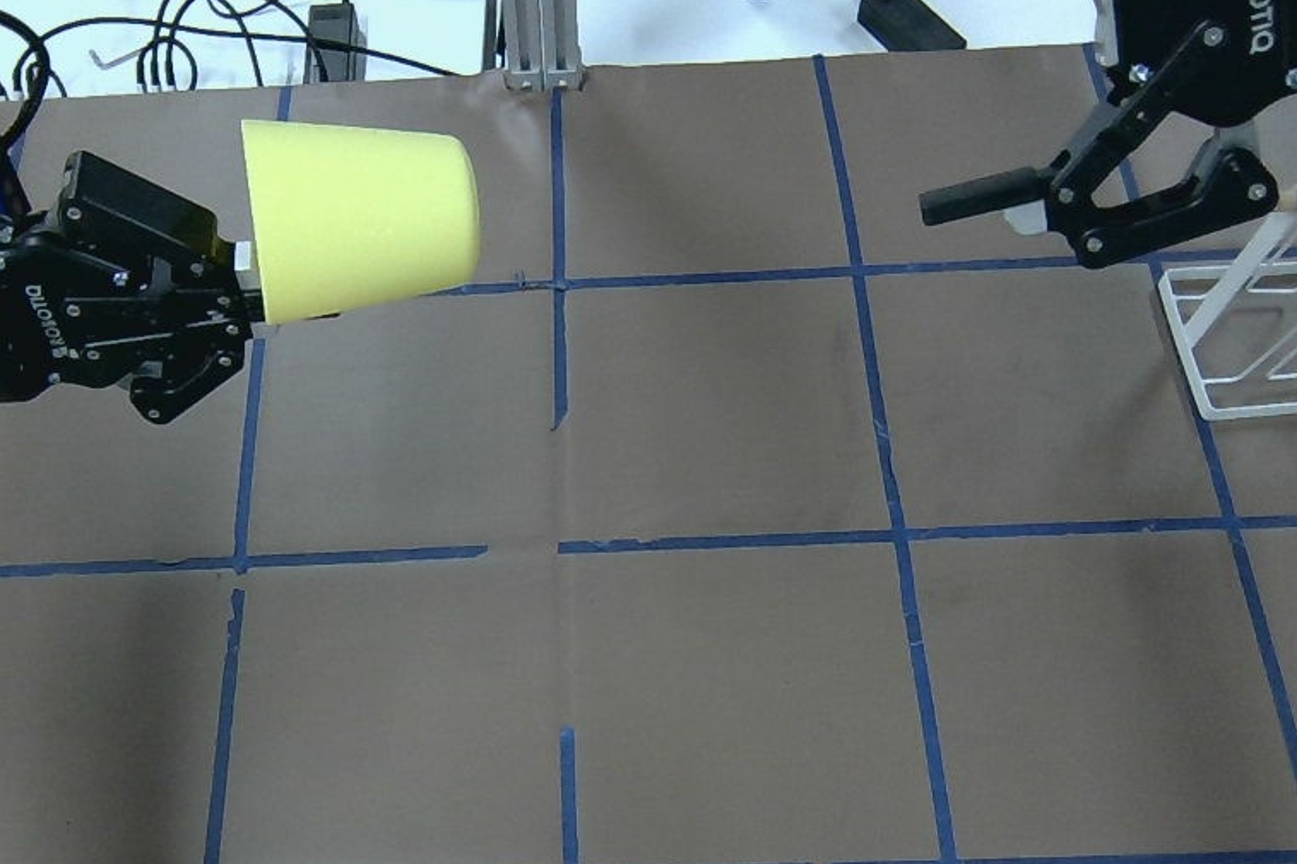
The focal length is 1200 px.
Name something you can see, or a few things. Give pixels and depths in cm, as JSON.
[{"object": "black cable bundle", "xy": [332, 43], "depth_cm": 119.0}, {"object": "aluminium frame post", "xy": [541, 33], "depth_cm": 100.5}, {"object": "black power adapter", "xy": [890, 11], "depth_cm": 116.4}]
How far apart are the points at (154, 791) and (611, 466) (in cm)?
40.4
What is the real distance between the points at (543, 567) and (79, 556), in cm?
35.1
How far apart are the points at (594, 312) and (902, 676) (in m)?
0.377
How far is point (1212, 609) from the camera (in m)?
0.837
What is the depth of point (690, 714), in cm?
82.9
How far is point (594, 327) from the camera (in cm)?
96.0
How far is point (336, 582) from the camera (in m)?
0.877
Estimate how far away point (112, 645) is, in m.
0.870
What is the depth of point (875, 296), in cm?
95.5
